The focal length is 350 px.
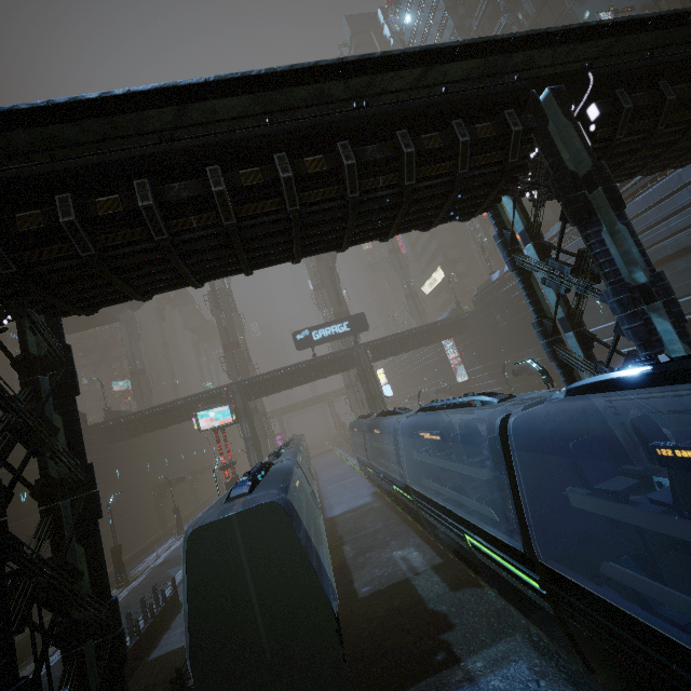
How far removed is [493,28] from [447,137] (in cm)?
4817

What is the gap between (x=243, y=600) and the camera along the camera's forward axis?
678 cm

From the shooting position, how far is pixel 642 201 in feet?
62.1

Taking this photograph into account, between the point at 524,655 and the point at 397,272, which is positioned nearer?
the point at 524,655

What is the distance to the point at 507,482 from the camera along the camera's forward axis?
7.10m

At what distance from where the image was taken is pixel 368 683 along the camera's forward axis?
30.5 feet

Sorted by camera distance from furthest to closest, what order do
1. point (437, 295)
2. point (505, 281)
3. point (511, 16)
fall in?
point (437, 295)
point (511, 16)
point (505, 281)

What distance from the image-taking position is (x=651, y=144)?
931 centimetres

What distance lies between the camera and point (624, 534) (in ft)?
22.2

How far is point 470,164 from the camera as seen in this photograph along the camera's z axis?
7961 mm

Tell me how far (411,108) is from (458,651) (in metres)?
13.6

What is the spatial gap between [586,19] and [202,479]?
72.3m

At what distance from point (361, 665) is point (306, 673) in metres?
4.73

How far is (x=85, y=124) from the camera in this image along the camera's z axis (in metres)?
6.09

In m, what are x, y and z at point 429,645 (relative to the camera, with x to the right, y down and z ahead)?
(2.41, 8.64, 9.96)

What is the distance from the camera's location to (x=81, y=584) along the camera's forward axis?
7.50 metres

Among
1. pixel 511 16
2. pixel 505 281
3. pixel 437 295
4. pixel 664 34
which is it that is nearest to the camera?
pixel 664 34

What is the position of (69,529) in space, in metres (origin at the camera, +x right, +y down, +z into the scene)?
(-5.79, 3.86, 7.25)

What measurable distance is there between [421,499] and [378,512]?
1121 cm

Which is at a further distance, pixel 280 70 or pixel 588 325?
pixel 588 325

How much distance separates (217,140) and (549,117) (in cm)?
796

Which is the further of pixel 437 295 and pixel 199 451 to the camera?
pixel 437 295

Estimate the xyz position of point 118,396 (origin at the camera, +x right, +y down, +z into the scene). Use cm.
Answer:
(-4658, 1051, 7081)
